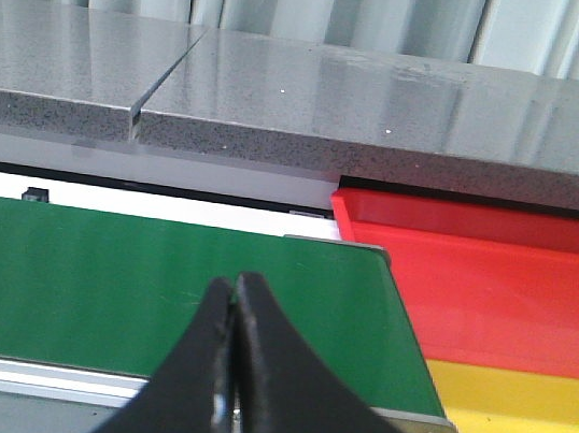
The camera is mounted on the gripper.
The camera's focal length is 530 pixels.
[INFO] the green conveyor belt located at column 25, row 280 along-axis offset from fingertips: 16.6 cm
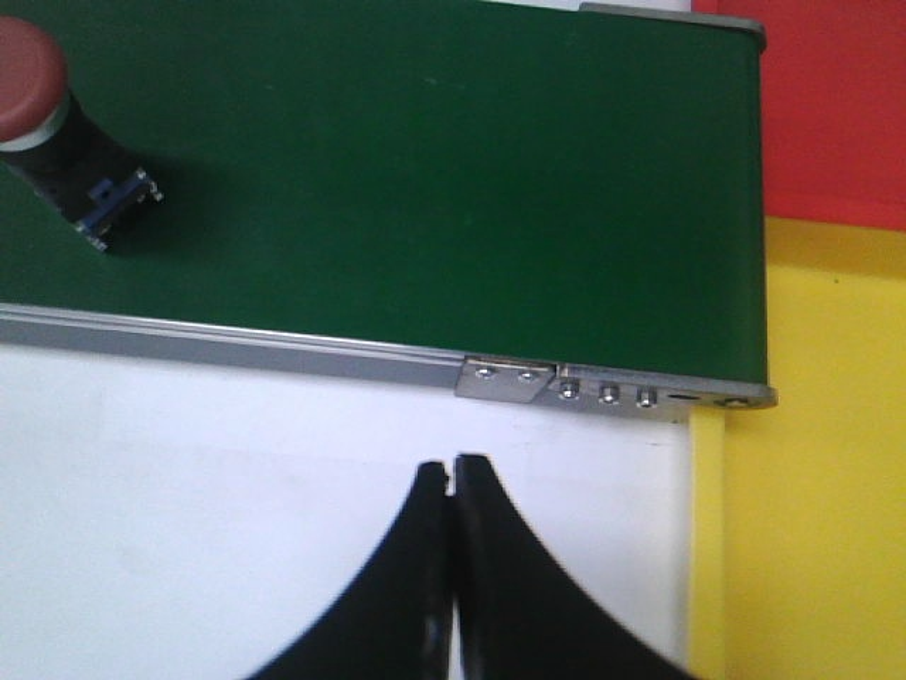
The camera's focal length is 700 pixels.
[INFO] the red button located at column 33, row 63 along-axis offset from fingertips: 9.1 cm
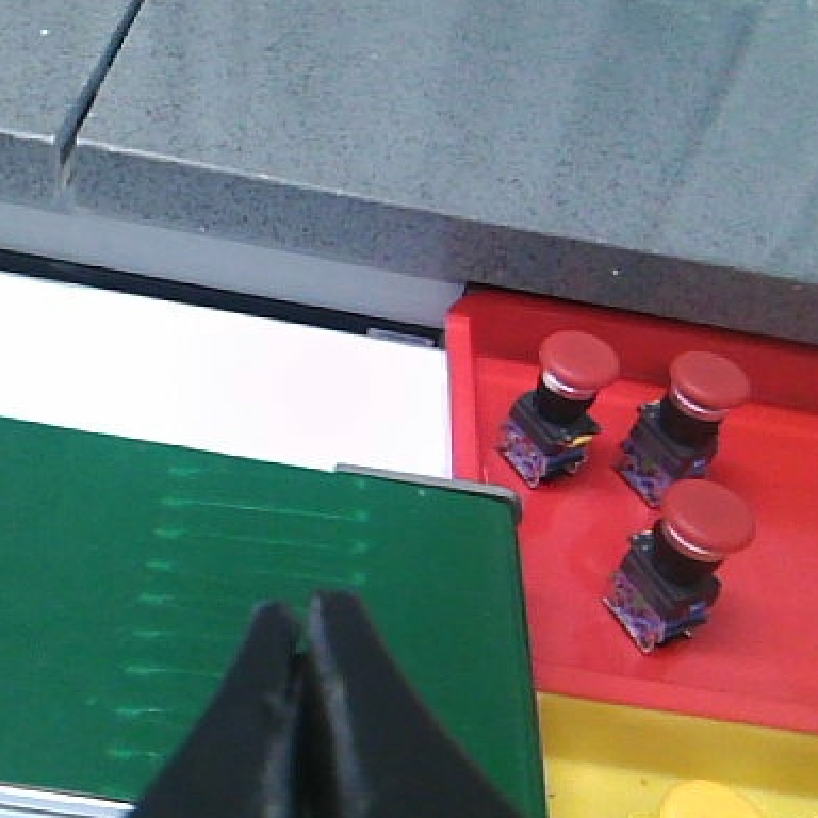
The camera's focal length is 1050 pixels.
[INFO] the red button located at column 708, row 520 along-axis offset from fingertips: 28.6 cm
